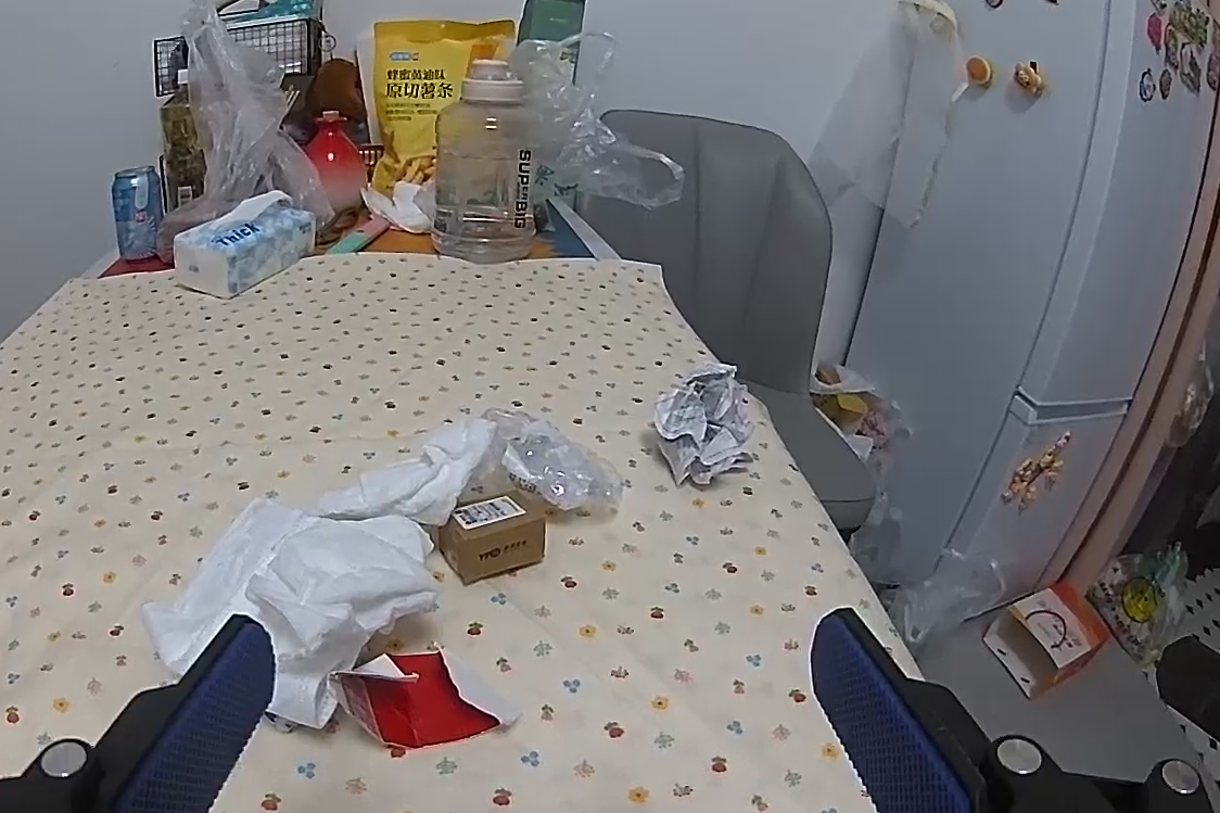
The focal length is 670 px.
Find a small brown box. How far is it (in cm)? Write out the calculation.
Position in the image: (487, 536)
Opposite edges: (481, 500), (503, 572)
Span in pixels = √((503 - 481)² + (572 - 500)²) = 75 px
Physical span ≈ 3.7 cm
Distance = focal length · physical span / span in pixels = 670 · 3.7 / 75 = 33.1 cm
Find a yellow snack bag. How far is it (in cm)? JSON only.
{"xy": [421, 55], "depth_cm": 81.7}
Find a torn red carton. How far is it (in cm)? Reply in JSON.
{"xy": [428, 697], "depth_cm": 25.2}
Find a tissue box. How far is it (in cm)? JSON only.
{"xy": [223, 256], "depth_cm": 58.0}
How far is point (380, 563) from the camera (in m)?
0.252
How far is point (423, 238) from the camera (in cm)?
81.3
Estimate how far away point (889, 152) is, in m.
1.164
